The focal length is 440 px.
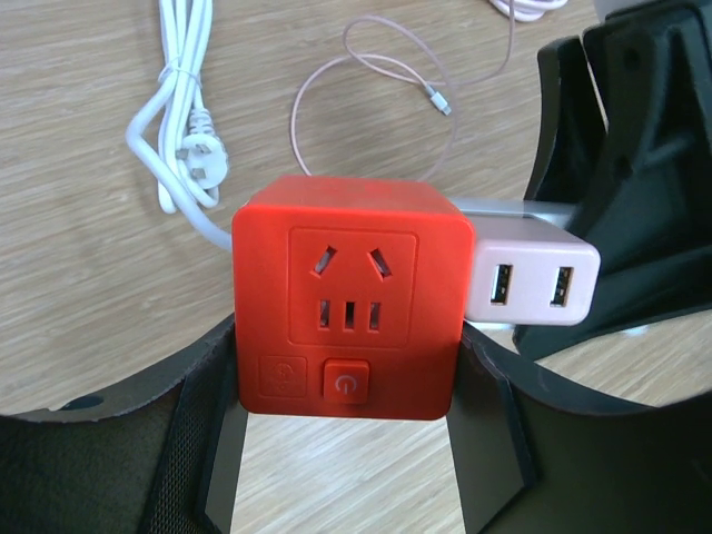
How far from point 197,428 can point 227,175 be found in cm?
25.4

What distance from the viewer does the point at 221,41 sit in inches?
12.97

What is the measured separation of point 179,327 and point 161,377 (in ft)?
0.707

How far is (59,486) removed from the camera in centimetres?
5.3

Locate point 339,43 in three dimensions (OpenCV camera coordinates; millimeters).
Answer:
(-14, -188, 361)

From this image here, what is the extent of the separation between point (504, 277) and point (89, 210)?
27.2cm

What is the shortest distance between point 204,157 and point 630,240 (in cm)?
25.4

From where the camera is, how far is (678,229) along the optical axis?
15.0 centimetres

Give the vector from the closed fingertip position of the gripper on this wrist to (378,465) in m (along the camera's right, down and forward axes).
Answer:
(0.019, 0.124, 0.166)

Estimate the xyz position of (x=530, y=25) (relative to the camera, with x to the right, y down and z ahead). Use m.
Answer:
(0.172, -0.243, 0.430)

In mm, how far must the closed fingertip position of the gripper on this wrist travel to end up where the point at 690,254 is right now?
122

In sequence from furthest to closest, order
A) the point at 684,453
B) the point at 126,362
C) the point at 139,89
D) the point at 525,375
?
the point at 139,89 > the point at 126,362 > the point at 525,375 > the point at 684,453

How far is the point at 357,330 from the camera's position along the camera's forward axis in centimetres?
11.2

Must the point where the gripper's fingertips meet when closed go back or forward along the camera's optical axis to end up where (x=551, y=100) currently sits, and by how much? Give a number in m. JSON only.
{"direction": "forward", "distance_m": 0.033}

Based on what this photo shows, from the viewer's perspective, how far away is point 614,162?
141mm

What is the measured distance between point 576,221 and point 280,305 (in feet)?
0.361

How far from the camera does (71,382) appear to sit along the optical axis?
10.47 inches

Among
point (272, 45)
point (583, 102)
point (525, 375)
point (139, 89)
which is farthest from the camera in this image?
point (272, 45)

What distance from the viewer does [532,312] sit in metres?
0.127

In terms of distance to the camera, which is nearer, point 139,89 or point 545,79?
point 545,79

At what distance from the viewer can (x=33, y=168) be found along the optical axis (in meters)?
0.278

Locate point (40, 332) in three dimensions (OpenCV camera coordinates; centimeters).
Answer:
(-19.4, 3.8, 26.5)

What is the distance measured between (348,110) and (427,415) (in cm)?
28.9

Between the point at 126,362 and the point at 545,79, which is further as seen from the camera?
the point at 126,362

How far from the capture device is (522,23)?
0.427 metres

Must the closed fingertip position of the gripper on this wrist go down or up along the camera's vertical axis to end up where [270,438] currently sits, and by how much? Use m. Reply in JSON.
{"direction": "down", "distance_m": 0.097}

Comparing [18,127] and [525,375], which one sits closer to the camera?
[525,375]
